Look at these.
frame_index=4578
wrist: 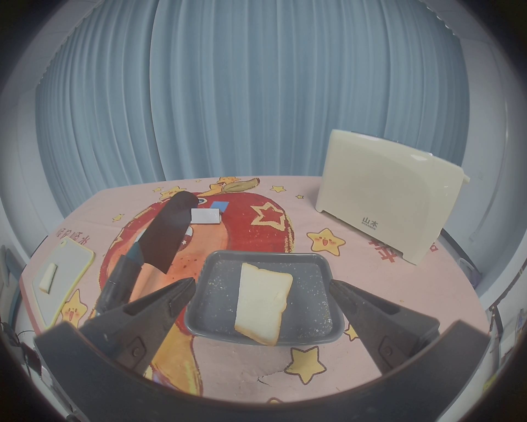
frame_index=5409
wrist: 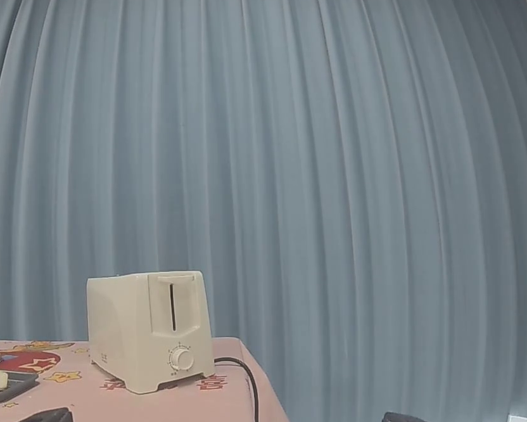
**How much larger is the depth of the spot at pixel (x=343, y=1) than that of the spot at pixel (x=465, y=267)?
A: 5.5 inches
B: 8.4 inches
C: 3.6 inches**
B

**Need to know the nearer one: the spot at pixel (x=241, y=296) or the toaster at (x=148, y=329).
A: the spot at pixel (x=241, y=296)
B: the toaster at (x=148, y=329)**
B

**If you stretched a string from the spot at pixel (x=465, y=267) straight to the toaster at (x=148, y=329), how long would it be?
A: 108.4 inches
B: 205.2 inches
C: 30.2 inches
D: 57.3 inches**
D

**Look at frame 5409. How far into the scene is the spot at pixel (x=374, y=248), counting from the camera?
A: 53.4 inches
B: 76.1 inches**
A

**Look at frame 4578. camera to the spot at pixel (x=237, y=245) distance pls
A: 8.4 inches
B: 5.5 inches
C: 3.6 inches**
A

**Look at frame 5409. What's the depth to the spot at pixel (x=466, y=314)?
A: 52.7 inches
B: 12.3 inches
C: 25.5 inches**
A

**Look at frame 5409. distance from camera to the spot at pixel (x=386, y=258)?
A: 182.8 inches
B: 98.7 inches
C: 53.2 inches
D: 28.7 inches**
C

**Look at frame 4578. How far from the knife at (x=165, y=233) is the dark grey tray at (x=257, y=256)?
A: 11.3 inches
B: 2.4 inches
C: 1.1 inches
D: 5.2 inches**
D

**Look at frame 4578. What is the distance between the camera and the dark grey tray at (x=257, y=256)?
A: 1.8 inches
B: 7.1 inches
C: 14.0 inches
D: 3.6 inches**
B

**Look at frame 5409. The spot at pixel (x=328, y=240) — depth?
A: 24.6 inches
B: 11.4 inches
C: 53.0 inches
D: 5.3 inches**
C

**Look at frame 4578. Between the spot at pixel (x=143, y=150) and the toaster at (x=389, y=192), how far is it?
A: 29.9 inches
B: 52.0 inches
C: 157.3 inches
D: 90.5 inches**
B

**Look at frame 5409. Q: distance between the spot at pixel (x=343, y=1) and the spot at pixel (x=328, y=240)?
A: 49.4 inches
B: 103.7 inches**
A

